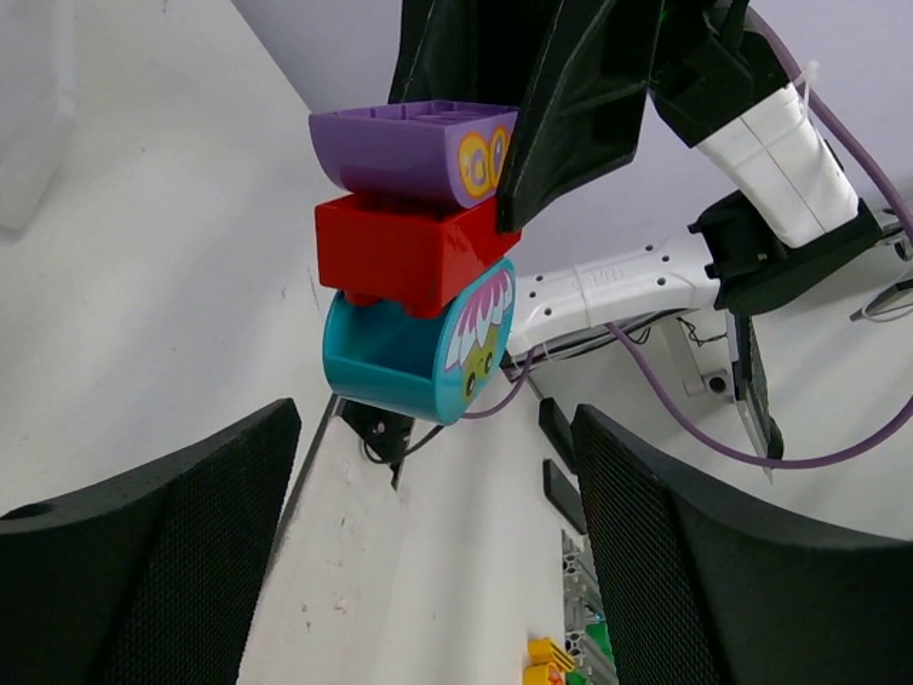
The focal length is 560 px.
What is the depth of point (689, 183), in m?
0.735
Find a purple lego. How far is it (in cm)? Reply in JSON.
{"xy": [438, 150], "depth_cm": 10.8}
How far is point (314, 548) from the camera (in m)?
0.428
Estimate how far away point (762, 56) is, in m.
0.277
